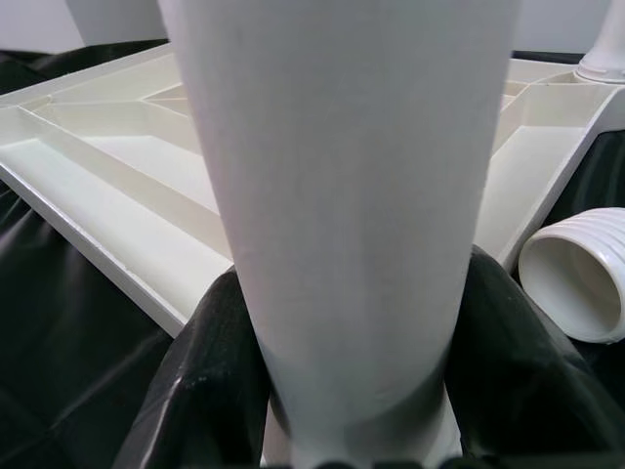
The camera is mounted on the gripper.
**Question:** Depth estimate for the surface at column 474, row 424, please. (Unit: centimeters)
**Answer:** 6.4 cm or so.

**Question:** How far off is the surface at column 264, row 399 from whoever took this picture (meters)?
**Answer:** 0.068 m or so.

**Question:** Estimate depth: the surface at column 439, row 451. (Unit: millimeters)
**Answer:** The camera is 77 mm from the surface at column 439, row 451.

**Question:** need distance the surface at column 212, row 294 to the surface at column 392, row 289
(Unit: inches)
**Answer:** ~1.3 in

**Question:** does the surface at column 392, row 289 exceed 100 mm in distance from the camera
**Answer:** no

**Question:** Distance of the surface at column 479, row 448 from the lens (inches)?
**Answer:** 2.5 in from the camera.

